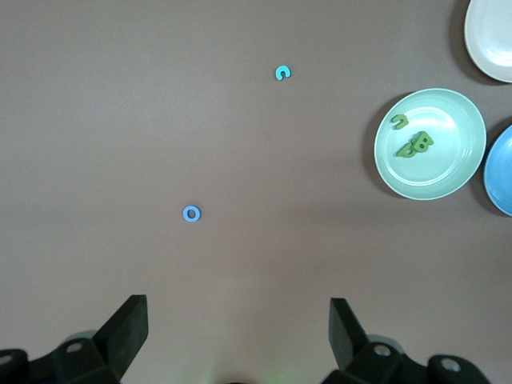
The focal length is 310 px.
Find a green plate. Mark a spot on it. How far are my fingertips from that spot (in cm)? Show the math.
Where the fingertips would meet: pixel (239, 312), depth ≈ 16.4 cm
Green plate: pixel (430, 135), depth ≈ 56.6 cm
Ahead = object depth - fingertip depth = 56.6 - 16.4 = 40.2 cm
Right of the fingertips ≈ 32.7 cm
Down from the fingertips ≈ -17.2 cm
Straight-line distance = √(ahead² + right² + down²) = √(40.2² + 32.7² + (-17.2)²) = 54.6 cm
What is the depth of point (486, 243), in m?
0.616
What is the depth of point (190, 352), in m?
0.682
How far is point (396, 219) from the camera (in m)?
0.608
